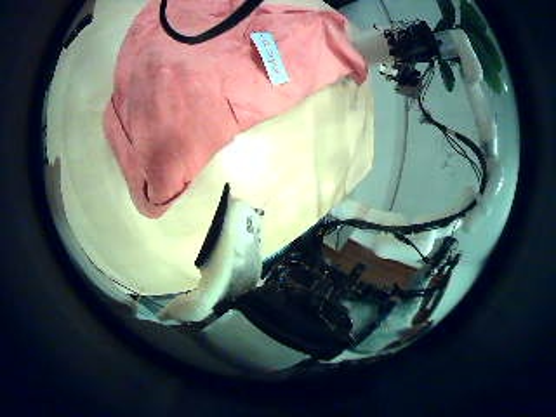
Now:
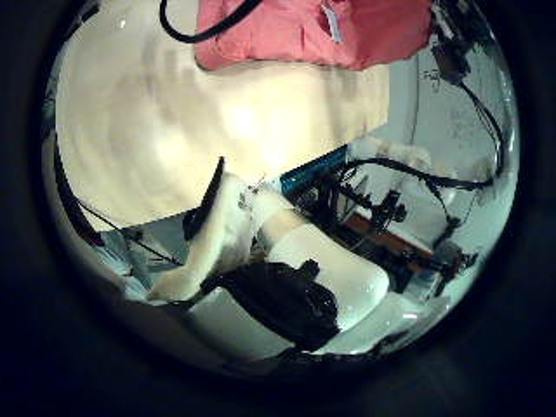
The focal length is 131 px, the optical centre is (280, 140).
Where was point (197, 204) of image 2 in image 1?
[195, 287]
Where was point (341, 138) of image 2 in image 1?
[314, 219]
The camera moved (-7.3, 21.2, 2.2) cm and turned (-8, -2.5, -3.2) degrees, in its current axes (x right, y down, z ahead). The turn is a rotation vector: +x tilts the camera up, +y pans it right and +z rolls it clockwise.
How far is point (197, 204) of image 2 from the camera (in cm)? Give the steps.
Same point in image 1: (195, 287)
Lens distortion: too large to triangulate
Depth ≈ 19.4 cm
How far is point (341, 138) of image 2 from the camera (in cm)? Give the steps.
Same point in image 1: (314, 219)
Lens distortion: too large to triangulate
Depth ≈ 37.9 cm
